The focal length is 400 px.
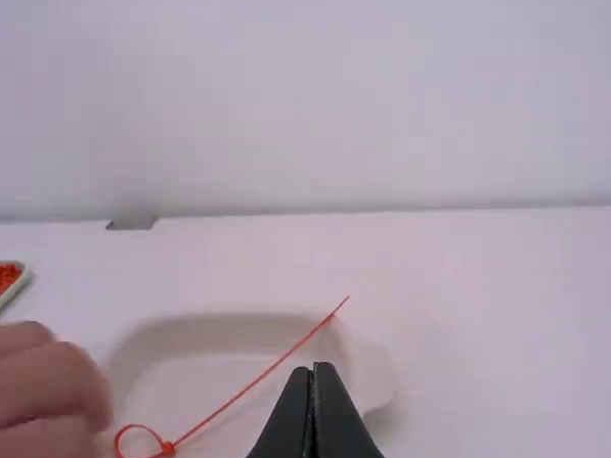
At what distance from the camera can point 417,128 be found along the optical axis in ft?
1.79

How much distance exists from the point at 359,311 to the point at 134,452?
22.5 cm

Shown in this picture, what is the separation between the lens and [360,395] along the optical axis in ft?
0.88

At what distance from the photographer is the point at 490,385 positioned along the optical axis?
12.45 inches

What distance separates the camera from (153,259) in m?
0.49

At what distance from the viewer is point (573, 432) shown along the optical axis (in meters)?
0.28

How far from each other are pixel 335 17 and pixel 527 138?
310 millimetres

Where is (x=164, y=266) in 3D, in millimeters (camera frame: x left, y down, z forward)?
(167, 45, 476)

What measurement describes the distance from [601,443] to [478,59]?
0.43 m

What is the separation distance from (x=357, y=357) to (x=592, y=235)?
409 mm

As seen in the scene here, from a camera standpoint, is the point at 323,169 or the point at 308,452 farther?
the point at 323,169

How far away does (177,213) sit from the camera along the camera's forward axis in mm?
603

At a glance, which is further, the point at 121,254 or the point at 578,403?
the point at 121,254

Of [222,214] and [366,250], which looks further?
[222,214]

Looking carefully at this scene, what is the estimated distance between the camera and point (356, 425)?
0.06 m

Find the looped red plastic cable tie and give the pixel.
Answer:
(167, 450)

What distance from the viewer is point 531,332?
366 millimetres

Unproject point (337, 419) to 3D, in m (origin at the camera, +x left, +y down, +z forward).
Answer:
(-0.005, 0.032, 0.065)
